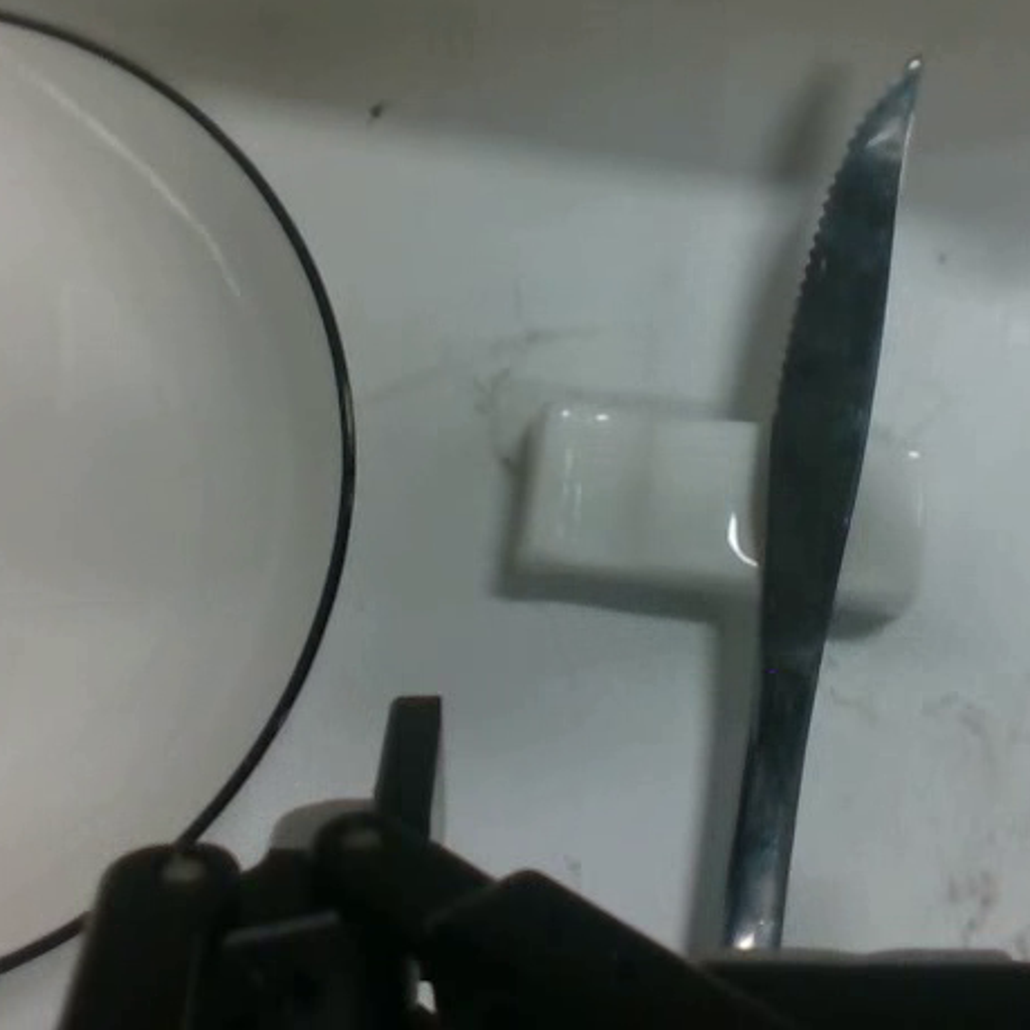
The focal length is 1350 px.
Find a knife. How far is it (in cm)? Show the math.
Position in the image: (824, 402)
Edge pixels: (761, 492), (854, 508)
Apparent size = √((854 − 761)² + (508 − 492)²) = 94 px
Real size ≈ 1.8 cm
Depth = focal length × real size / apparent size = 1350 × 1.8 / 94 = 25.9 cm
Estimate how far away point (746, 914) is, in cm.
25.2
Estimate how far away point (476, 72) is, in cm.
29.3
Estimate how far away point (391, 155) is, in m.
0.289
